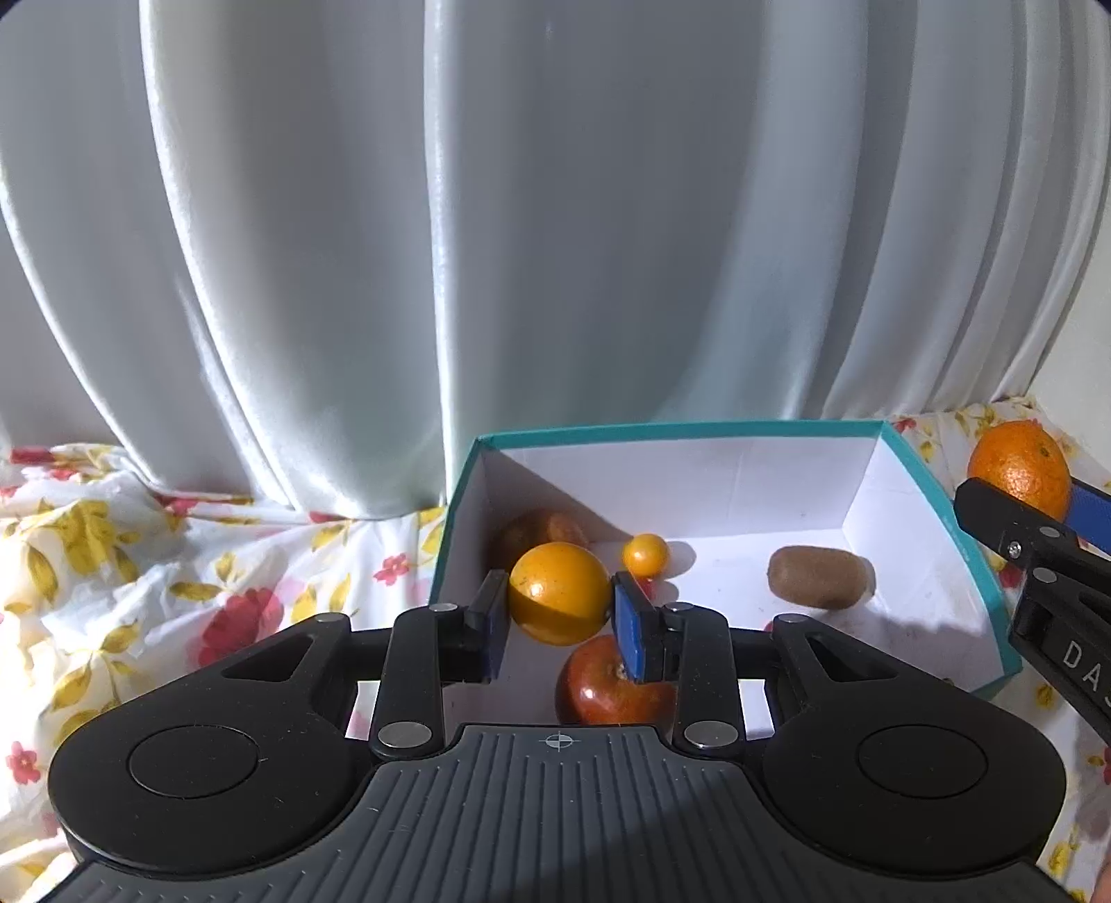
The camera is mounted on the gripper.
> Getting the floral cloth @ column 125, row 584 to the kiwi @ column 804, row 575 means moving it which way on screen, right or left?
right
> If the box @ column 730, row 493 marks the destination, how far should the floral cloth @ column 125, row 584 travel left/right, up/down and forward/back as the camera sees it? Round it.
47 cm right, then 8 cm up, then 6 cm forward
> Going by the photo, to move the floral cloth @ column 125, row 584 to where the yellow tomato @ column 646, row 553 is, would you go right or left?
right
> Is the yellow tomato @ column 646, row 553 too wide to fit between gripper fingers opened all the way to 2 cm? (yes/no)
yes
